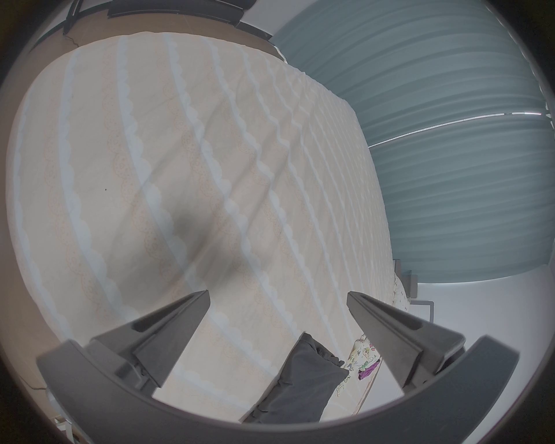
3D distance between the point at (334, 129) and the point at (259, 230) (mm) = 487
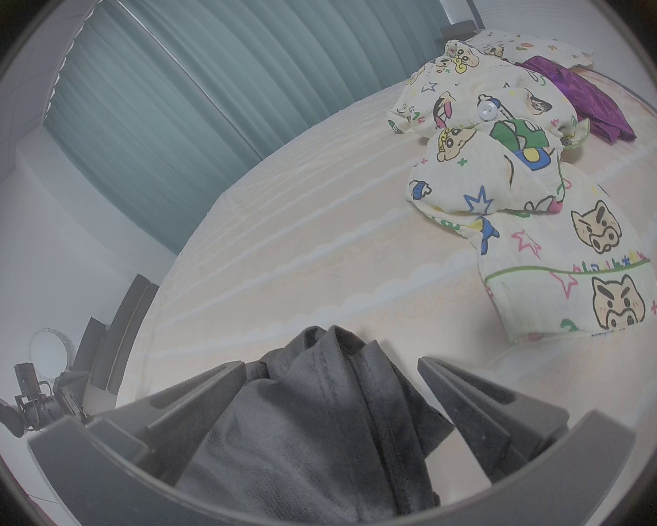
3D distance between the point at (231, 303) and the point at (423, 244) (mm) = 240
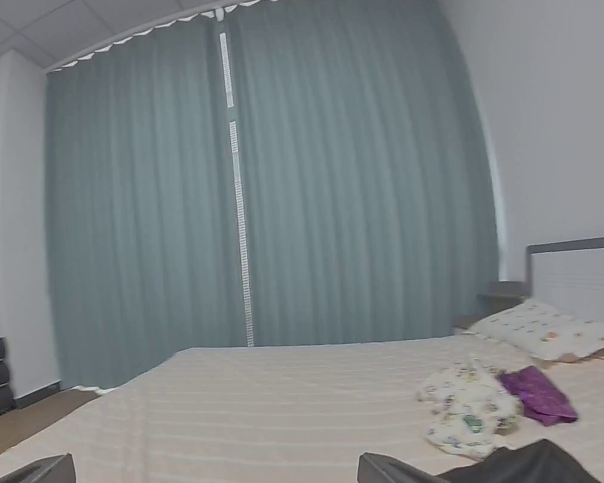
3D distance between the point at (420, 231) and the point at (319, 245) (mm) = 650
